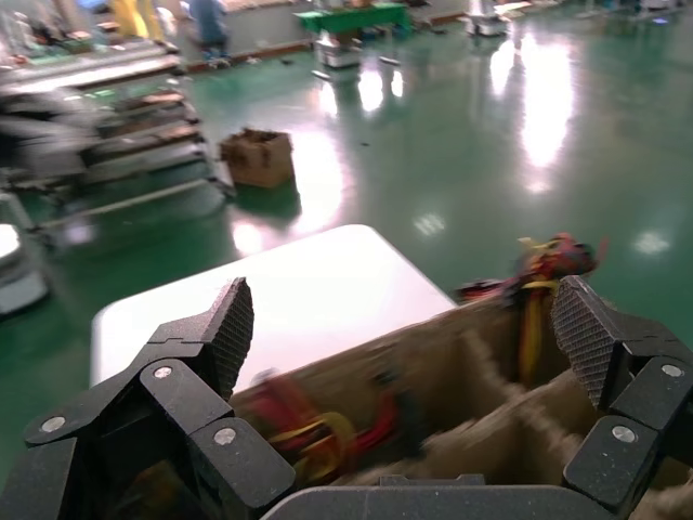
(1) Does a 0.93 meters opening suffice to grasp the box at (256, 151) across its width?
Solution: Yes.
(2) Along the viewing direction, how far away is the box at (256, 151)? Report lengths in m. Reply in plain English.
Solution: It's 2.80 meters away.
